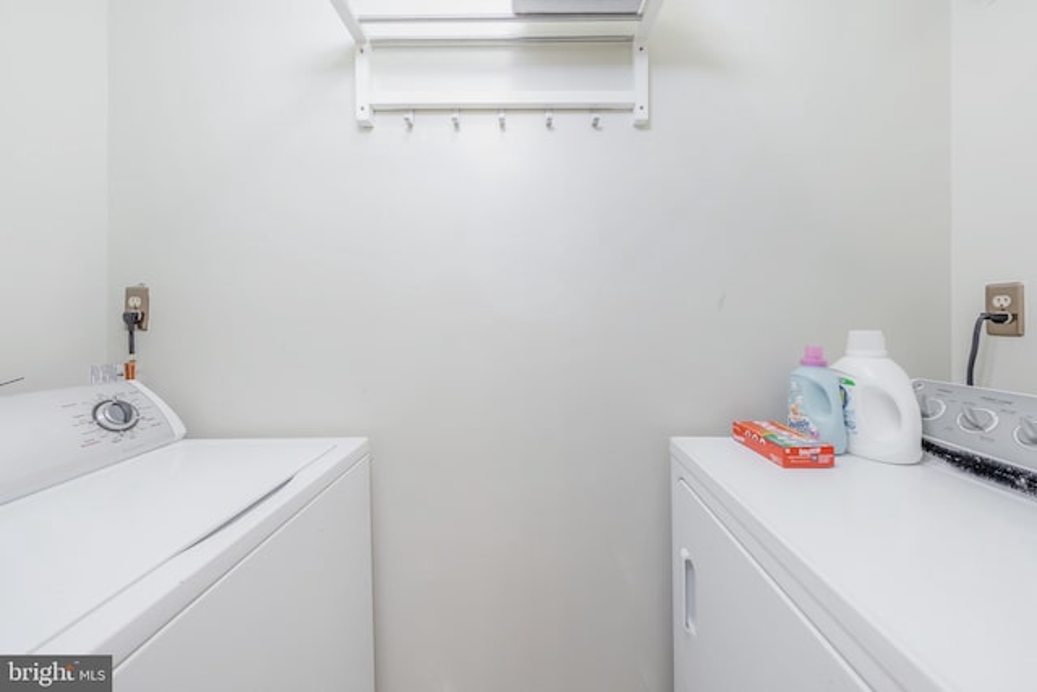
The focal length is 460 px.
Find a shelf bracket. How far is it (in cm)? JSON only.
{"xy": [363, 86], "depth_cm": 111.5}
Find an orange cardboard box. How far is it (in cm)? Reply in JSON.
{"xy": [783, 444], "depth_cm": 90.4}
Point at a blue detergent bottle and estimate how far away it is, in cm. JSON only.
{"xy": [817, 401], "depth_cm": 103.3}
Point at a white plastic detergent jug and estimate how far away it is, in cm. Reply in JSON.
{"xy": [879, 402], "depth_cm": 96.2}
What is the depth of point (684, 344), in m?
1.144
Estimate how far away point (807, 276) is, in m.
1.143
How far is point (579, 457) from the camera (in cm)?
114.3
